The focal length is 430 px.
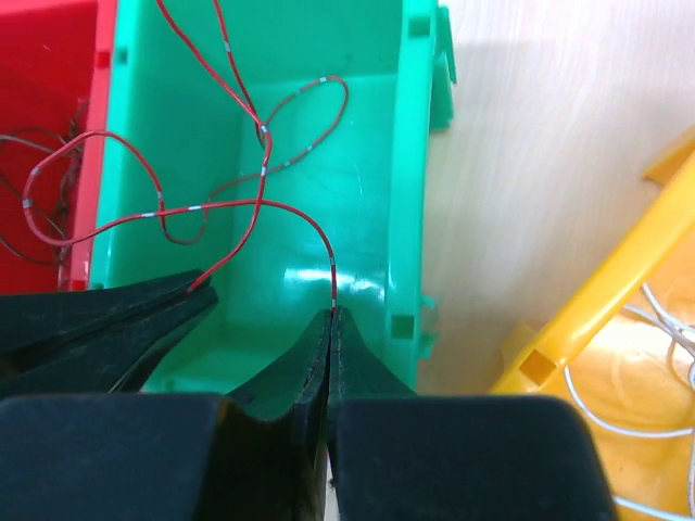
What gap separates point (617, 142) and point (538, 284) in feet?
0.223

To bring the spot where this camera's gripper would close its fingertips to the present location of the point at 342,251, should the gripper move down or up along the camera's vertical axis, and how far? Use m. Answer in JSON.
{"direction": "up", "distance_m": 0.025}

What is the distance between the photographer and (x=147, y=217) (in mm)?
162

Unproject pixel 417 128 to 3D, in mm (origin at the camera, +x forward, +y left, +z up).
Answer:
(123, -20, 39)

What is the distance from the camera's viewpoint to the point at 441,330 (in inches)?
7.62

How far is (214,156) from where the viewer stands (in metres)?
0.198

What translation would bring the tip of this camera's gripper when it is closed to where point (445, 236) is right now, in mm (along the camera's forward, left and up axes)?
(47, -49, 32)

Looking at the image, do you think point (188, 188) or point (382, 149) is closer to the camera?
point (188, 188)

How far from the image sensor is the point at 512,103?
0.633 ft

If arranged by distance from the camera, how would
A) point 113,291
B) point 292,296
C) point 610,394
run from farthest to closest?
1. point 292,296
2. point 610,394
3. point 113,291

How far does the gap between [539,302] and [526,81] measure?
0.099 metres

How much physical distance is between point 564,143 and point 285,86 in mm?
137

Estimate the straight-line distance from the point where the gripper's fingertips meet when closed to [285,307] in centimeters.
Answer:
6.7

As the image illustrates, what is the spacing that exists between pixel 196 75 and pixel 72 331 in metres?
0.125

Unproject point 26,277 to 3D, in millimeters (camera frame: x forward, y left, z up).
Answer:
(228, 174, -7)

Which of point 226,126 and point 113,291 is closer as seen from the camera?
point 113,291

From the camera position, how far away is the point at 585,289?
0.116 meters

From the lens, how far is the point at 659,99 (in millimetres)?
174

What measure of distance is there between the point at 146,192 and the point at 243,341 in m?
0.088

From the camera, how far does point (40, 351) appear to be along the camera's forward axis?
0.306ft

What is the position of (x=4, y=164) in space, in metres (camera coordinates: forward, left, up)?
(0.226, 0.184, 0.053)

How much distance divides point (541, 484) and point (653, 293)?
0.167 metres

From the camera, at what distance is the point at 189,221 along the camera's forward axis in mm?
186

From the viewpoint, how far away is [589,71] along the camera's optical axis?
184mm

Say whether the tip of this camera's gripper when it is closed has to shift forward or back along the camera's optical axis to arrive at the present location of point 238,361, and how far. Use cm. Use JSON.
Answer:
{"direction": "forward", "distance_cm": 4.4}

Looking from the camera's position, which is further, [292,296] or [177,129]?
[292,296]

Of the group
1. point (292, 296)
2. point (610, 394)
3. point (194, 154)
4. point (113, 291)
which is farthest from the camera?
point (292, 296)
